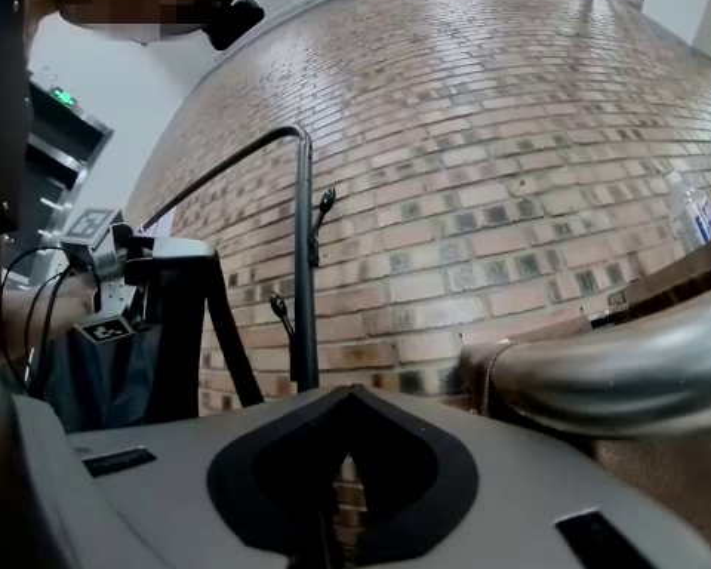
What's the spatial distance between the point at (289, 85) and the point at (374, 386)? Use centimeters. 147.9 centimeters
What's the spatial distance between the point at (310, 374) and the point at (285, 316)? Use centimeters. 8.6 centimeters
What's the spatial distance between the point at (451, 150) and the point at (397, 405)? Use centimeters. 63.1 centimeters
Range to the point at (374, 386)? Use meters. 0.436 meters
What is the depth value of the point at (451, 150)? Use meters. 0.511 meters
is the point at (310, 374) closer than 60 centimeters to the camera Yes
